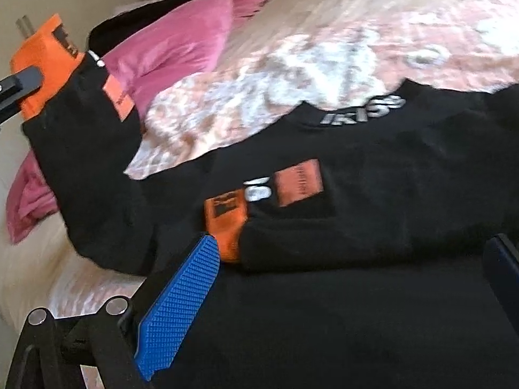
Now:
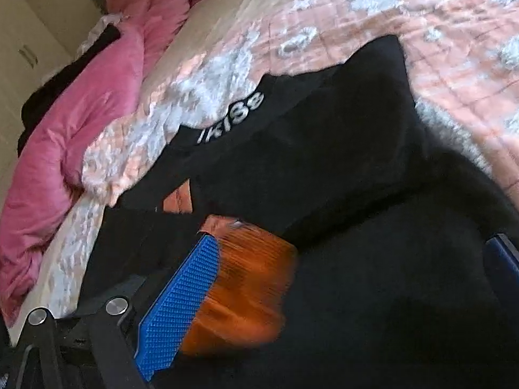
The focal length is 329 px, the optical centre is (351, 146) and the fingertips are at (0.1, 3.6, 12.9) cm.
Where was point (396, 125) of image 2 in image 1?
out of view
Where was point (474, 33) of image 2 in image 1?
out of view
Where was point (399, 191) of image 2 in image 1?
out of view
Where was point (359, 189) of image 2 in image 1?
out of view
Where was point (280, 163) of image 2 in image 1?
[433, 170]
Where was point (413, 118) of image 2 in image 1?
out of view
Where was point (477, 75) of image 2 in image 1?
out of view
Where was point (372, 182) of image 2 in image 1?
out of view
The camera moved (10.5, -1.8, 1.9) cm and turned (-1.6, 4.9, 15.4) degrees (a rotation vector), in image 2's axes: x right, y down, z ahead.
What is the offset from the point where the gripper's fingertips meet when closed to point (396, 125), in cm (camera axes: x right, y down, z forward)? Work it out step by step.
In image 1: out of view, so can't triangulate
Estimated depth: about 20.8 cm
Right of the camera = (x - centre x) * depth / focal length = (396 - 351) * 20.8 / 329 = 2.8 cm
Down from the camera = (y - centre y) * depth / focal length = (125 - 146) * 20.8 / 329 = -1.3 cm
Offset = (right, down, depth) - fingertips = (2.8, -1.3, 20.8) - (0.1, 3.6, 12.9) = (2.7, -4.9, 7.9) cm
Between the fingers? no
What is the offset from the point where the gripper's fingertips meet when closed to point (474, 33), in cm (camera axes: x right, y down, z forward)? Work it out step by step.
In image 1: out of view, so can't triangulate
Estimated depth: about 27.1 cm
Right of the camera: about 11.1 cm
Down from the camera: about -10.2 cm
Offset = (right, down, depth) - fingertips = (11.1, -10.2, 27.1) - (0.1, 3.6, 12.9) = (11.0, -13.8, 14.2) cm
Between the fingers? no
